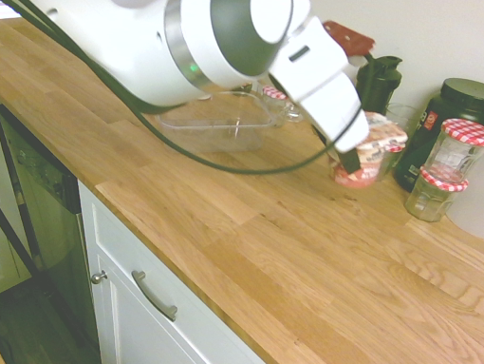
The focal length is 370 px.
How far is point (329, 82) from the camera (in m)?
0.36
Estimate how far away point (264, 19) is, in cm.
29.7
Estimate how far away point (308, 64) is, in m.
0.35
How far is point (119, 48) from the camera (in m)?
0.35
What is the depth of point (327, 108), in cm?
36.0
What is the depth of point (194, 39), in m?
0.29
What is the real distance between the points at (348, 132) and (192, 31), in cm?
19.0
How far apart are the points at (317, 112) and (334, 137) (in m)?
0.03
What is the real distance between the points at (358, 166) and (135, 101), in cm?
30.1
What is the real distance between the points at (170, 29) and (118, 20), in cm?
7.8
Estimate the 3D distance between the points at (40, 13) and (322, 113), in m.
0.27
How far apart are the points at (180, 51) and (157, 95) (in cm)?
6.9
